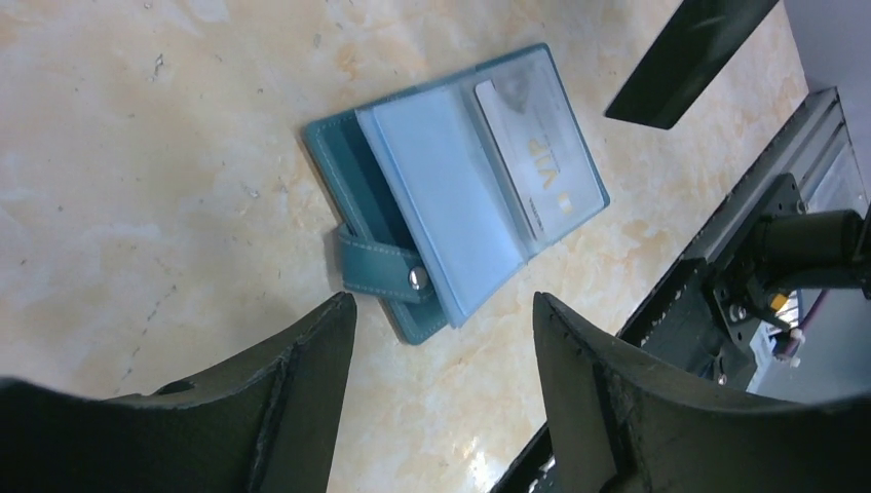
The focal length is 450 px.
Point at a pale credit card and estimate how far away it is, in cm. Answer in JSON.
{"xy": [521, 98], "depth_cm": 22.9}
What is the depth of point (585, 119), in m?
0.277
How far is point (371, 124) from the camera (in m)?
0.169
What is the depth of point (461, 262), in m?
0.193
